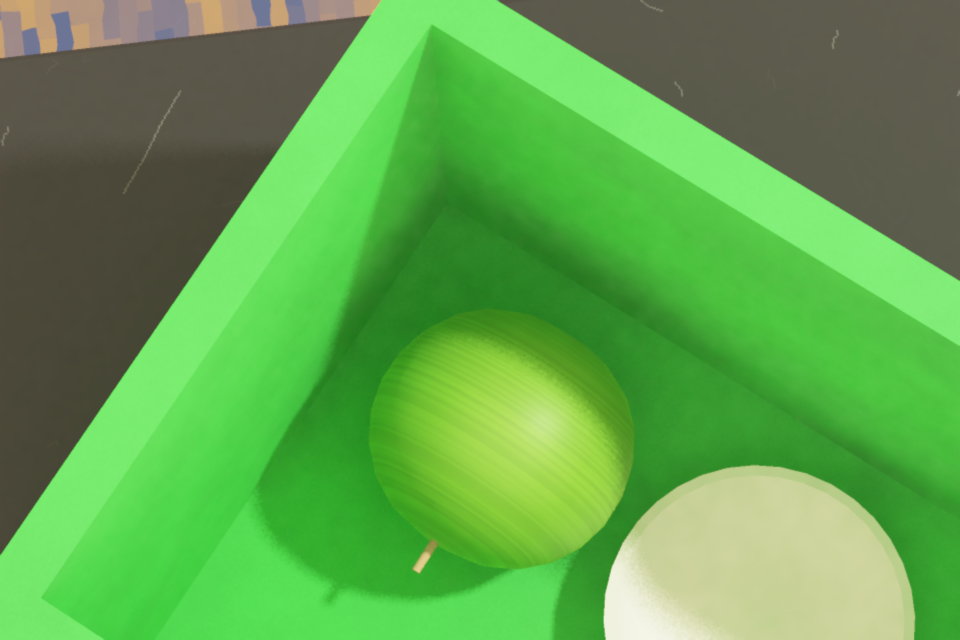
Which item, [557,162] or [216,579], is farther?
[216,579]

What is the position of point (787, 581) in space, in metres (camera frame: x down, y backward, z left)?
(0.078, -0.851, -0.091)

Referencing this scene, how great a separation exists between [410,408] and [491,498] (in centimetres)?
3.4

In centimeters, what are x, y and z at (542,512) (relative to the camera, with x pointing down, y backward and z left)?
(5.3, -79.6, -1.7)

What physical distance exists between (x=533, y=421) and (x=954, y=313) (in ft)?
0.452

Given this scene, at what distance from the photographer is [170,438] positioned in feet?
2.356

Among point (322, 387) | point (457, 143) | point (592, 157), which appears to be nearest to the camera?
point (592, 157)

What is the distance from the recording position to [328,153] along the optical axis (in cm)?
71.3

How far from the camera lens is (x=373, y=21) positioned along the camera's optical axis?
0.721m

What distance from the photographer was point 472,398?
0.792 metres

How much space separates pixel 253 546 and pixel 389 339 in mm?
75

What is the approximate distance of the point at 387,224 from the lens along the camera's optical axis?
0.816 metres

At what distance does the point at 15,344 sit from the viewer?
0.877m

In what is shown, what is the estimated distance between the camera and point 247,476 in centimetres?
84.0

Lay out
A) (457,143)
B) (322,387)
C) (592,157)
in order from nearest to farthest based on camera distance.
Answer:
(592,157), (457,143), (322,387)

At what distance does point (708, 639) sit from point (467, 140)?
0.167 meters

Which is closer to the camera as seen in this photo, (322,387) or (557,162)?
(557,162)

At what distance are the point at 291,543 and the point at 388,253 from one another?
0.305ft

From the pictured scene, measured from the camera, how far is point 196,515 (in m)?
0.804

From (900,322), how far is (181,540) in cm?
21.9

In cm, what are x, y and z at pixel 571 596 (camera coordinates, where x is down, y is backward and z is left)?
(8.2, -85.4, -2.7)

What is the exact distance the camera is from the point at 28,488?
0.867 m

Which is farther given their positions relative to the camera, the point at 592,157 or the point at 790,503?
the point at 790,503
